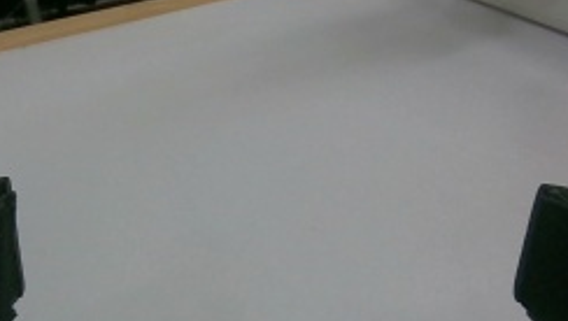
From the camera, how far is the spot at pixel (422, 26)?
Close to 0.432 metres.
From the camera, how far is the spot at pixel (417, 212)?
Close to 0.251 metres.
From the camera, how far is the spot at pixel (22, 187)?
Close to 0.249 metres.
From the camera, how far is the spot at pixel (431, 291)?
Close to 0.212 metres.
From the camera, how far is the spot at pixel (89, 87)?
Close to 0.335 metres.
